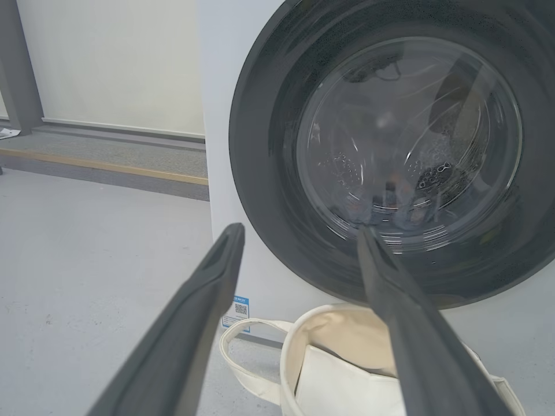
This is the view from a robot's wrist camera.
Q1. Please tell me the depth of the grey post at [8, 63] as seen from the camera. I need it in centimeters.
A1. about 161.8 cm

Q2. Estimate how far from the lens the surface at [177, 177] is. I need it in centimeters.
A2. about 133.1 cm

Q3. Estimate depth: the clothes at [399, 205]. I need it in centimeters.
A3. about 46.1 cm

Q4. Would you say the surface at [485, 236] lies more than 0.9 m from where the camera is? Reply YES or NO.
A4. NO

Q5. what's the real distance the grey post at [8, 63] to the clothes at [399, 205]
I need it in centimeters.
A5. about 217.1 cm

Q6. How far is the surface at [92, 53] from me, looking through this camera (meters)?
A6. about 1.530 m

